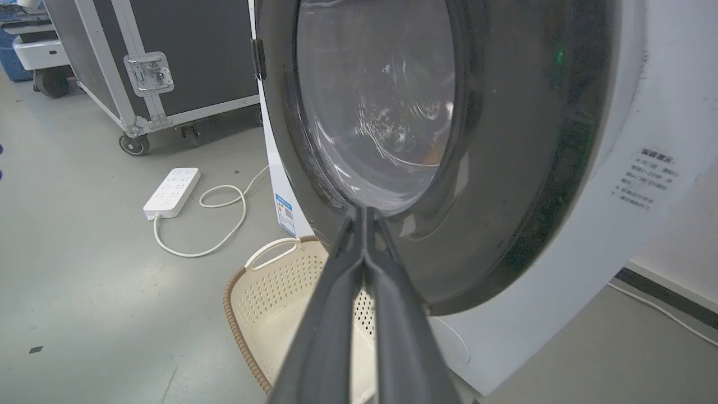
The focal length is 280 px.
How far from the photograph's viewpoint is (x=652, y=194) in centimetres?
20.8

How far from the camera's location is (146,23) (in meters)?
0.814

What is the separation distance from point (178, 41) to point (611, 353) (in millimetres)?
1484

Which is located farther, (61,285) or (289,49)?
(61,285)

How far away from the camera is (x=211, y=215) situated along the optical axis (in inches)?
33.23

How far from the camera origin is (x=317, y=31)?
0.400 metres

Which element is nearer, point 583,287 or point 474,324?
point 583,287

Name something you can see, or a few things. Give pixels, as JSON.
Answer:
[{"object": "door", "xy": [504, 168]}]

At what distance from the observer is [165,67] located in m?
0.907

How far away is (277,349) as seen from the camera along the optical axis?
536 mm

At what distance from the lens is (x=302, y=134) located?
0.472 meters

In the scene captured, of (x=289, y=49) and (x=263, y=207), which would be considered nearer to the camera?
(x=289, y=49)

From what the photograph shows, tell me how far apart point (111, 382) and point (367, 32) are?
730 mm

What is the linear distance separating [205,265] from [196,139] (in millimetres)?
695

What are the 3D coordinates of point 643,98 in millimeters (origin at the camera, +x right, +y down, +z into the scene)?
(212, -75, 191)

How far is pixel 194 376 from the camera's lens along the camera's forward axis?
493 mm

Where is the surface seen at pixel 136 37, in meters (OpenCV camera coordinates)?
(-0.678, -0.497, 0.812)

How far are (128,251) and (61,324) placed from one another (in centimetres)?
21.2
